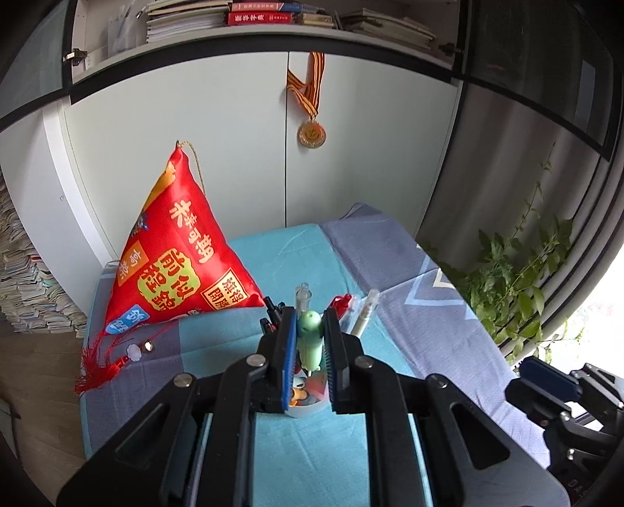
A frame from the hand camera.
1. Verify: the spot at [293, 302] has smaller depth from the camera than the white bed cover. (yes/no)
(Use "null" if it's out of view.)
null
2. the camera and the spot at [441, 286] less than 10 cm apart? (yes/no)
No
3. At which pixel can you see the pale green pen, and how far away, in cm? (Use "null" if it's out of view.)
[309, 343], 11.7 cm
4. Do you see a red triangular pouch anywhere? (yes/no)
Yes
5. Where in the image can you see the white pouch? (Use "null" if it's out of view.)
null
